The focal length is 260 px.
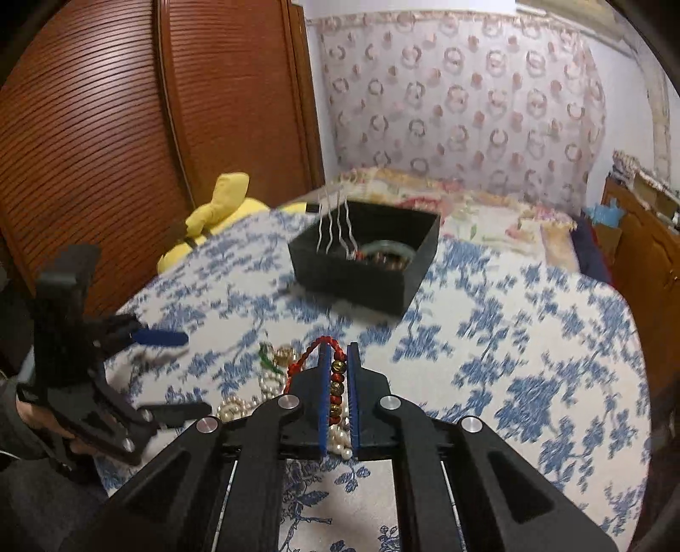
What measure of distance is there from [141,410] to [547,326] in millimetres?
351

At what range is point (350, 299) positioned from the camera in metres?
0.266

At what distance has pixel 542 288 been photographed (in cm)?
24.4

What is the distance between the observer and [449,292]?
263 millimetres

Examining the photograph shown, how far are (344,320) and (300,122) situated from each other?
132.0 centimetres

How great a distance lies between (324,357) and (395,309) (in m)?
0.144

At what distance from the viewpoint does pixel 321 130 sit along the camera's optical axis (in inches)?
80.62

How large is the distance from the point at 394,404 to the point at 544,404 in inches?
6.84

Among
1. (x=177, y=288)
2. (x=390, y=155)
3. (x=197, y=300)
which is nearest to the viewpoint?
(x=197, y=300)

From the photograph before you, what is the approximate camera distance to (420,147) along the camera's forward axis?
1.812 metres

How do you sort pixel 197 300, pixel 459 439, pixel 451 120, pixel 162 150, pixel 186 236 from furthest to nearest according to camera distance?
1. pixel 451 120
2. pixel 162 150
3. pixel 186 236
4. pixel 197 300
5. pixel 459 439

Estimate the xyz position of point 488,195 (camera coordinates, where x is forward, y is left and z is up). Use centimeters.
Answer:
(115.5, -78.9, 47.7)

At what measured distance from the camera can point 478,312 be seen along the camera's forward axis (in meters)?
0.234

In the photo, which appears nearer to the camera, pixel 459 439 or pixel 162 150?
pixel 459 439

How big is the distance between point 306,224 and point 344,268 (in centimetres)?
21.6

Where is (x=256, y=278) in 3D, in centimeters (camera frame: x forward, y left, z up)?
(32.5, 10.5, 1.1)

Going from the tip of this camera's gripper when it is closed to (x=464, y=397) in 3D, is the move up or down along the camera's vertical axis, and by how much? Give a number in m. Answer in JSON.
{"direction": "down", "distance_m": 0.049}

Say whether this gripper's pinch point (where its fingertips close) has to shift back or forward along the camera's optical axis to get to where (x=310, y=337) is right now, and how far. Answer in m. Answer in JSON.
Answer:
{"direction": "forward", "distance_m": 0.112}

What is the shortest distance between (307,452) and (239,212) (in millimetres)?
753

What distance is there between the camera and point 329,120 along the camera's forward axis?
6.614 ft

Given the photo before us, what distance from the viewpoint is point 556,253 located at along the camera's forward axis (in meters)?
0.741

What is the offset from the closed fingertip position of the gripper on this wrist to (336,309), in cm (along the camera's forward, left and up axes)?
(13.6, 0.3, 1.3)

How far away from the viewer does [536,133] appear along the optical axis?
48.56 inches

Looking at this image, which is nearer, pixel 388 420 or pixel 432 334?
pixel 388 420

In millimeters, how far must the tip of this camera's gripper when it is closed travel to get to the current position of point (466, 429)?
77

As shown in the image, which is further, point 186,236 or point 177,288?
point 186,236

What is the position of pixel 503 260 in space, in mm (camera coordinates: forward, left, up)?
(290, -214, 34)
